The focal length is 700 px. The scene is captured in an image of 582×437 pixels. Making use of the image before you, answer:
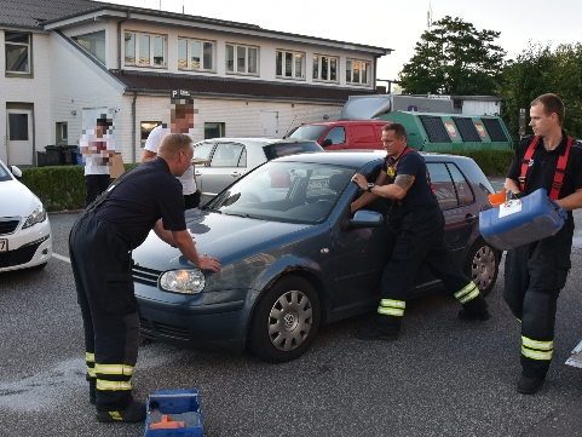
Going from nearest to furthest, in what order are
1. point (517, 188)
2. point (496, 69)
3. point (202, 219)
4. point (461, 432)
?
point (461, 432), point (517, 188), point (202, 219), point (496, 69)

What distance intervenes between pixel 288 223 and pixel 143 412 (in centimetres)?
187

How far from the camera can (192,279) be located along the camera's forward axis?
476 cm

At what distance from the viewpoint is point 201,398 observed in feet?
14.6

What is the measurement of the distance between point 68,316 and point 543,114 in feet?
14.2

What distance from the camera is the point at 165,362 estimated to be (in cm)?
509

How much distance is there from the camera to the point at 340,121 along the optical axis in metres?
17.1

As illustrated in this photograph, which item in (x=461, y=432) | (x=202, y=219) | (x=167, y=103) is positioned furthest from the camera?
(x=167, y=103)

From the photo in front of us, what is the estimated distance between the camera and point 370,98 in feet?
74.7

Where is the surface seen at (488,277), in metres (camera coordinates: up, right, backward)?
(-0.59, 1.95, -6.92)

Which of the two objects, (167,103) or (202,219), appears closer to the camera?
(202,219)

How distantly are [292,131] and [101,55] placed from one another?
36.4ft

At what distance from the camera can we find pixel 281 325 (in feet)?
16.4

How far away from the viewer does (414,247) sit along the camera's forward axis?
553 centimetres

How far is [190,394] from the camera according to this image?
3858mm

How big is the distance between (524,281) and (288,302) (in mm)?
1628

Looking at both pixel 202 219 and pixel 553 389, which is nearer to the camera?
pixel 553 389

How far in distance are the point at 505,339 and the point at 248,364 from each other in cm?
212

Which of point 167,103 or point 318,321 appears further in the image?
point 167,103

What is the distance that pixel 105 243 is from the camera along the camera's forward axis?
12.8 ft

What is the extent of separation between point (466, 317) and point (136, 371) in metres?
2.89

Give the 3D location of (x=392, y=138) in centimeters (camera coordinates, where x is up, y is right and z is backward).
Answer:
(65, 82, -566)

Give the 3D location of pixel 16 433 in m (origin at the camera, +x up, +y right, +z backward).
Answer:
(-1.18, -1.51, -3.95)
